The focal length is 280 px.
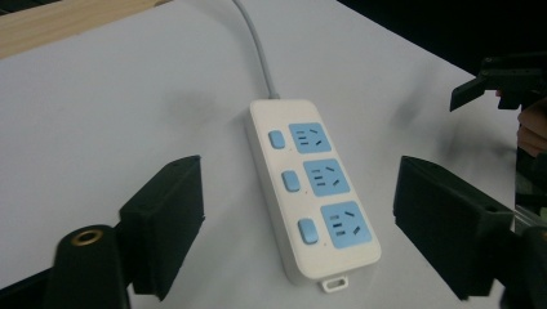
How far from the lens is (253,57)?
0.35 metres

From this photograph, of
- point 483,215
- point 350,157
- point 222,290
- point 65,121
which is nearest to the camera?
point 483,215

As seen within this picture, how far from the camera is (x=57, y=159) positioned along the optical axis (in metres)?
0.22

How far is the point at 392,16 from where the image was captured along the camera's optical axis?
1.908 ft

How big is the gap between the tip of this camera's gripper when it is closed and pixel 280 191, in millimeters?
109

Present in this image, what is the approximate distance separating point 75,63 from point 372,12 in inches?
21.13

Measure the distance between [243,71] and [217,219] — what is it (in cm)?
18.5

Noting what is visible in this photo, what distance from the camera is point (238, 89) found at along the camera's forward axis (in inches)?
12.25

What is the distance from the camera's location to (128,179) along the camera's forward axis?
0.732ft

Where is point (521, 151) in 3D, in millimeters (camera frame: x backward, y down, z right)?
(-375, -5, 335)

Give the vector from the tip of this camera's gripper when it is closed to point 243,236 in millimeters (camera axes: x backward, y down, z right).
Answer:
(-106, 57, -34)

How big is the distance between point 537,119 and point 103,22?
1.604 ft

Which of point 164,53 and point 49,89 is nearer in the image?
point 49,89

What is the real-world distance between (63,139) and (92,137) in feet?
0.07

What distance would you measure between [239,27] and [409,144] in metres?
0.27

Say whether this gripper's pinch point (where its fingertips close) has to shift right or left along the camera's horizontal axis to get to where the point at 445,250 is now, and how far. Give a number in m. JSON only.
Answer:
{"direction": "right", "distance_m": 0.038}

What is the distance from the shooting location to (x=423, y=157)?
0.32m

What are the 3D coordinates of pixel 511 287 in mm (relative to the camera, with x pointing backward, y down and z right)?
(-61, 29, 53)

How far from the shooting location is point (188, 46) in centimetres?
33.1

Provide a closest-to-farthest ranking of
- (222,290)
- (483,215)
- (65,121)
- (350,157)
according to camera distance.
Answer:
(483,215) → (222,290) → (65,121) → (350,157)

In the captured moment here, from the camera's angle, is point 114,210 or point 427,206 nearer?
point 427,206

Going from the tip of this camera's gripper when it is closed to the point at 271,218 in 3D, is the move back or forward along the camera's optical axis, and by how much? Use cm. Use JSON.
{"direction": "forward", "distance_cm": 11.5}

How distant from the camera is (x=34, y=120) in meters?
0.23

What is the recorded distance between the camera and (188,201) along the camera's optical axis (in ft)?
0.28

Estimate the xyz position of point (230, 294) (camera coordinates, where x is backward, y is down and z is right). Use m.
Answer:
(-0.195, 0.098, -0.030)

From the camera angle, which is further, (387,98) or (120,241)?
(387,98)

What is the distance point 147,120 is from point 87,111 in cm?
5.1
